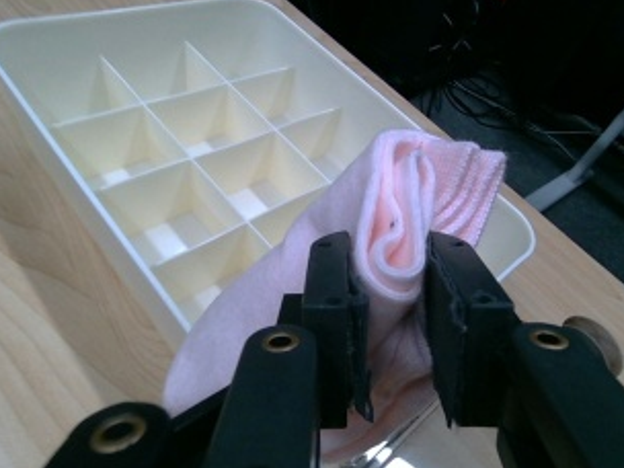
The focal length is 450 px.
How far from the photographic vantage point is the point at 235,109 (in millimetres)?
330

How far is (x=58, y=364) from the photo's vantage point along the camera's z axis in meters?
0.23

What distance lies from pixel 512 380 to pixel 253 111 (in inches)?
11.06

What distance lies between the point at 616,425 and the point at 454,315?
2.8cm

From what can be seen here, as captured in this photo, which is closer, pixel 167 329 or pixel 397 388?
pixel 397 388

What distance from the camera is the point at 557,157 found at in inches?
58.39

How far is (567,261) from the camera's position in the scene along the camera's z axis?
0.35 m

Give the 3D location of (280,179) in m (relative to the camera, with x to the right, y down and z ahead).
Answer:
(-0.022, -0.039, 0.327)

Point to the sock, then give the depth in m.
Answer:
(407, 210), 0.093 m

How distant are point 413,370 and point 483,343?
0.03 meters

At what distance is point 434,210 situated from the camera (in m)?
0.10

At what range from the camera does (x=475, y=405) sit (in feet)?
0.24

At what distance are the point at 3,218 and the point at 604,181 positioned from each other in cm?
169.8

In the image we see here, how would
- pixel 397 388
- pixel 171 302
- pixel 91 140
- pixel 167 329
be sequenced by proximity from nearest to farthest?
pixel 397 388 → pixel 171 302 → pixel 167 329 → pixel 91 140

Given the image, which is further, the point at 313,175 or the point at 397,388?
the point at 313,175

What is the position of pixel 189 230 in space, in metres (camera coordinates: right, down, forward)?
(-0.079, -0.002, 0.298)

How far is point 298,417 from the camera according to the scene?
52 millimetres

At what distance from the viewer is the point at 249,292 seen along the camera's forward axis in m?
0.14
